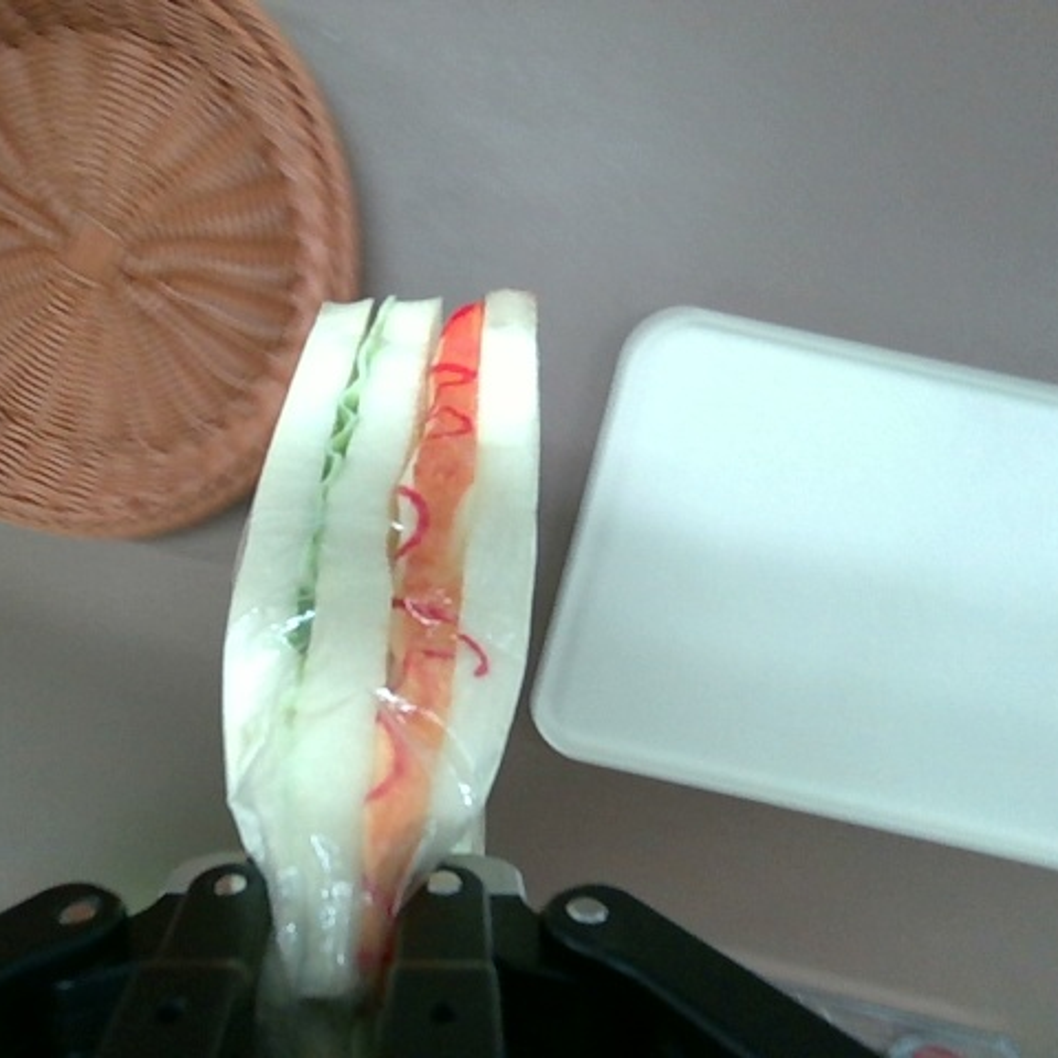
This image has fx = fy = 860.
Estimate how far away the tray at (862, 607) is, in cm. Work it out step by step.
Real span ~ 27.3 cm
Opposite edges: (822, 814), (925, 361)
Span in pixels = sqrt((925 - 822)**2 + (814 - 361)**2) = 465 px
Distance from the camera = focal length * real span / span in pixels = 860 * 27.3 / 465 = 50.5 cm
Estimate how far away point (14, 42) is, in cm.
43.3
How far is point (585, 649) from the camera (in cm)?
50.6
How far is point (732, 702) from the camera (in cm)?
50.7
